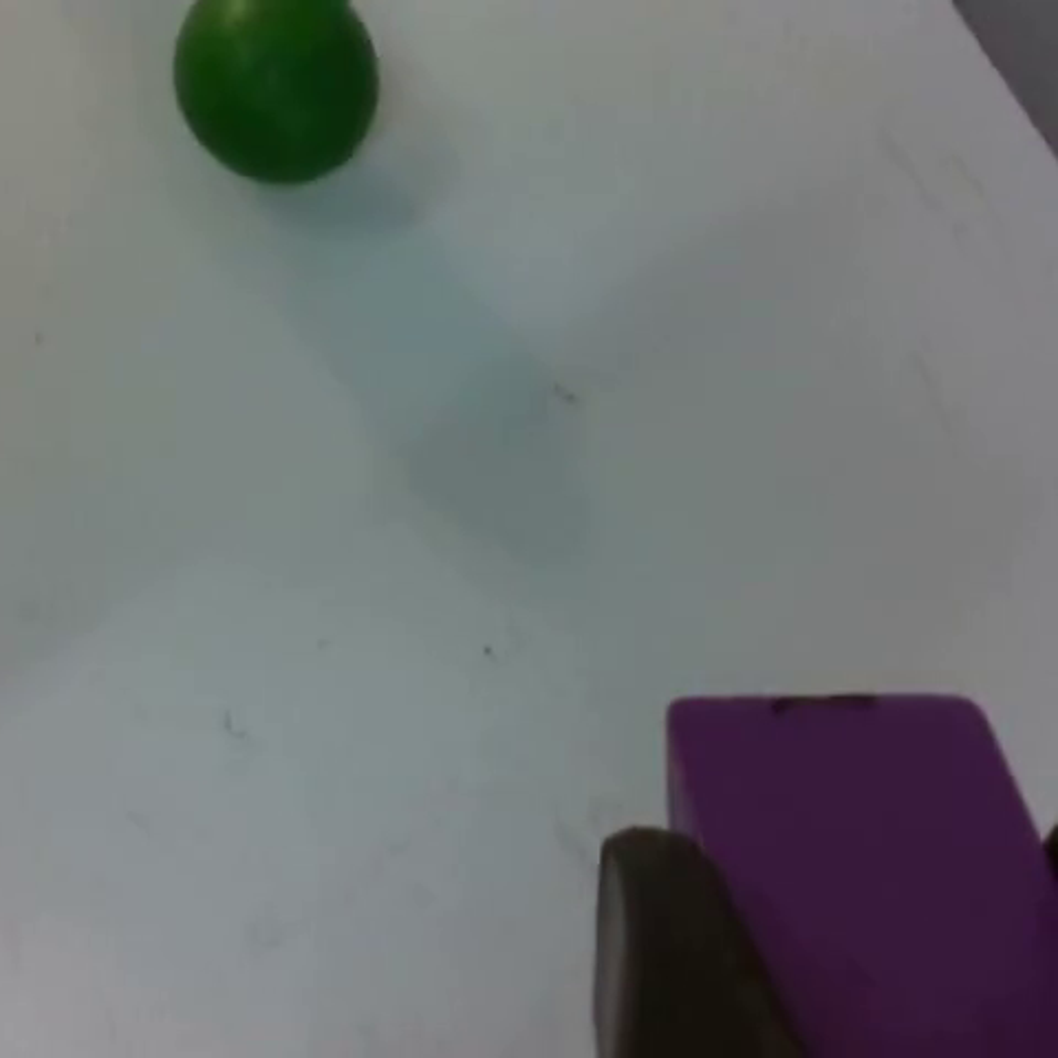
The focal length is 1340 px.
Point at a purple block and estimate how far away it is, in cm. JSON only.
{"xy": [847, 862], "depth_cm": 11.1}
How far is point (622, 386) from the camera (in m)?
0.32
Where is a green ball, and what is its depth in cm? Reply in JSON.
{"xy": [276, 82], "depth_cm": 28.0}
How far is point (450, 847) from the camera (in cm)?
30.9
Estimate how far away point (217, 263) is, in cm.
31.0
